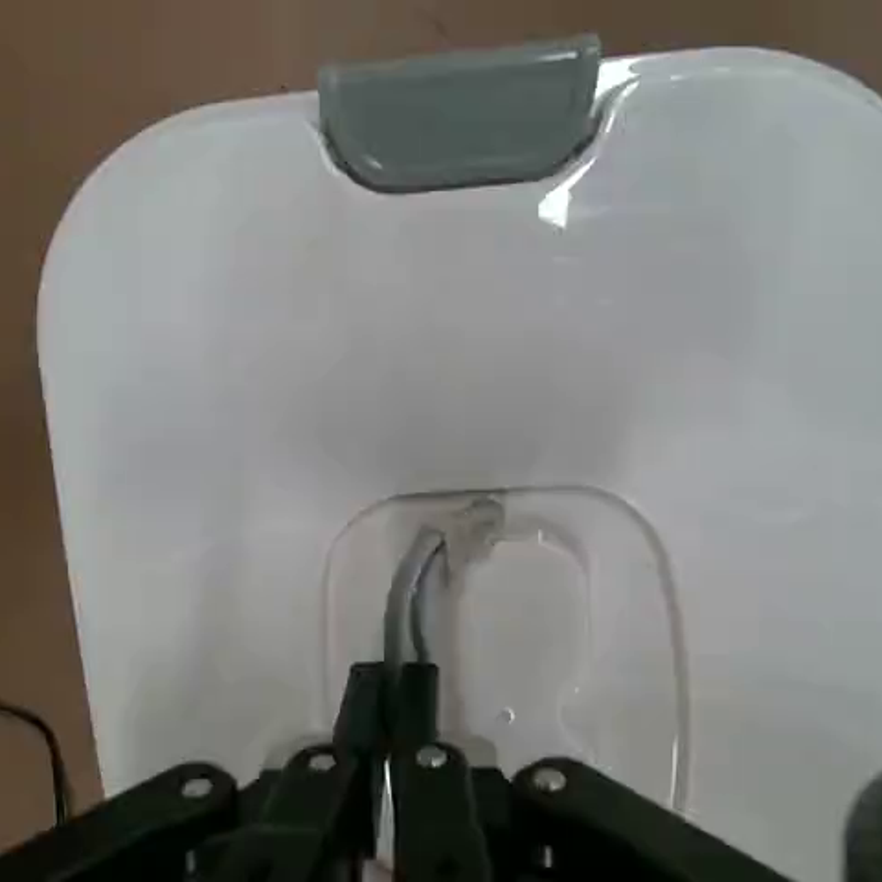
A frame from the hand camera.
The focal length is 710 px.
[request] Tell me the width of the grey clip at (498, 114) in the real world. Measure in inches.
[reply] ~1.1 inches.
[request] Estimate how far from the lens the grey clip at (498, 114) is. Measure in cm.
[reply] ~15.3 centimetres.
